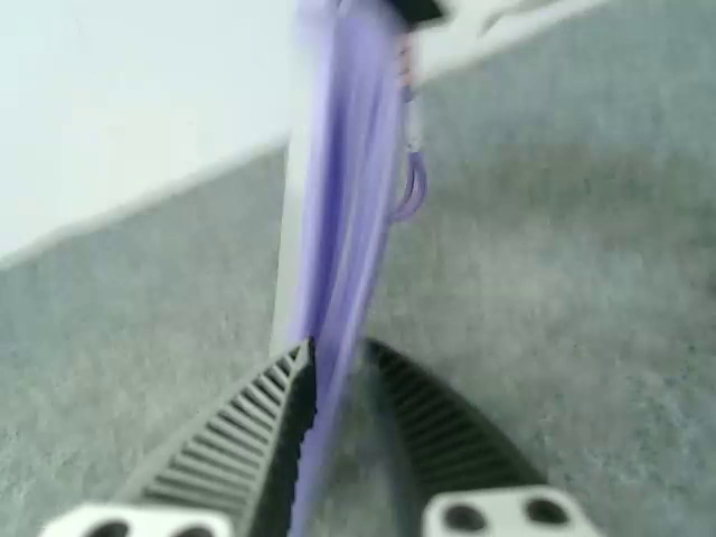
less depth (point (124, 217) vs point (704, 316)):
Point (704, 316)
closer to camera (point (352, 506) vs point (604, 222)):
Point (352, 506)
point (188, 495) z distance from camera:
8 centimetres
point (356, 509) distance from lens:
25 centimetres
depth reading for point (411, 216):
40 centimetres
